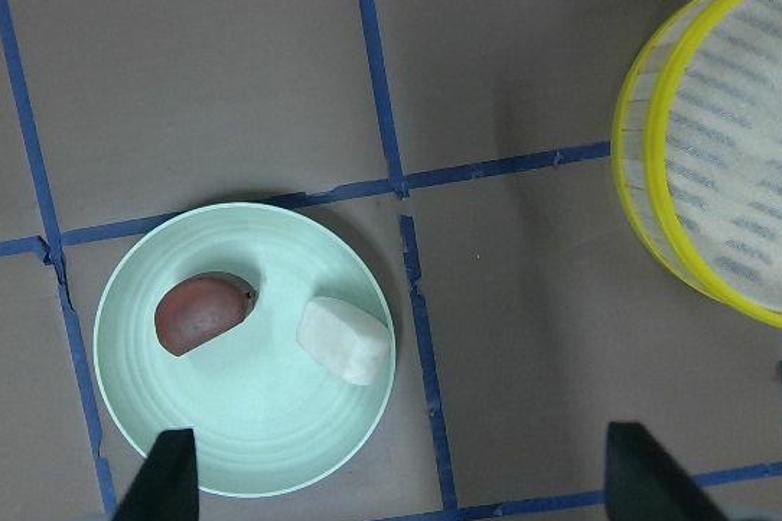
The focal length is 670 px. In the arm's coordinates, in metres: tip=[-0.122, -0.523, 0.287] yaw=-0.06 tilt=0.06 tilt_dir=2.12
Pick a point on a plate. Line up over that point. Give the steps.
Plate: pixel (277, 422)
Where the gripper would land: (380, 258)
Offset right in the picture: about -0.074 m
Offset up in the picture: about -0.117 m
Picture right, in the arm's axes = (cos(yaw), sin(yaw)) = (cos(-0.06), sin(-0.06)) = (0.998, -0.060)
Picture up, in the arm's axes = (-sin(yaw), cos(yaw)) = (0.060, 0.998)
Move = offset right * picture right + offset up * picture up = -0.074 * (0.998, -0.060) + (-0.117) * (0.060, 0.998) = (-0.081, -0.112) m
Goal = tip + move = (-0.122, -0.523) + (-0.081, -0.112) = (-0.203, -0.635) m
Length of the move = sqrt((-0.081)^2 + (-0.112)^2) = 0.138 m
Lined up already (within 0.02 m)? 0.138 >= 0.02, so no
